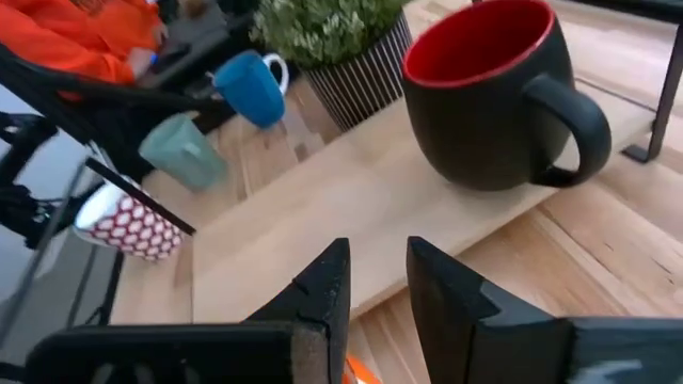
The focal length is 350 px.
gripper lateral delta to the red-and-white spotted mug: left by 0.291 meters
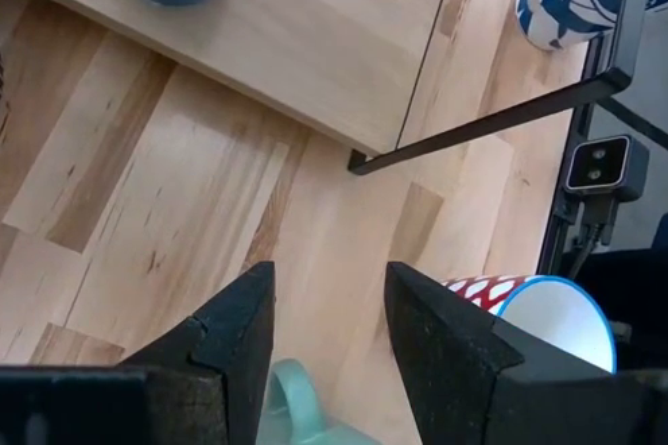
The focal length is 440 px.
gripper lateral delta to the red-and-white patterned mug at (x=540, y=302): right by 0.121 meters
